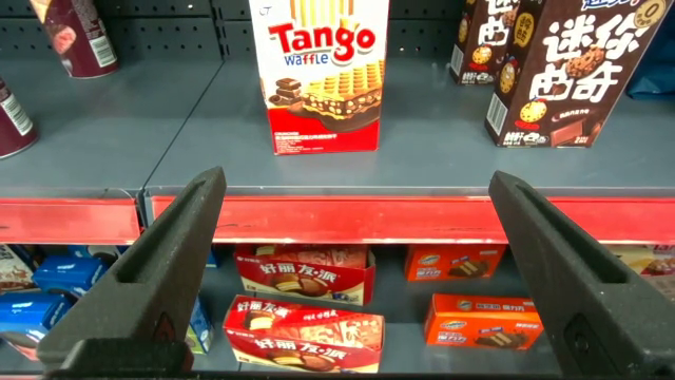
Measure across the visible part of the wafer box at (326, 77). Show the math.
Physical size ≈ 10.5 cm
Edges: (259, 77), (384, 77)
Size in pixels = 384 - 259 = 125 px
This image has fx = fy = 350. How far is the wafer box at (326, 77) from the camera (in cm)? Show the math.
Depth = focal length × physical size / size in pixels = 350 × 10.5 / 125 = 29.4 cm
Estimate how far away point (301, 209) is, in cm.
29.8
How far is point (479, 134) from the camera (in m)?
0.358
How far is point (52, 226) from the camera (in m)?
0.303
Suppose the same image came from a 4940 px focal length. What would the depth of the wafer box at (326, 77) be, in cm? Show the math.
Depth = focal length × physical size / size in pixels = 4940 × 10.5 / 125 = 415.0 cm
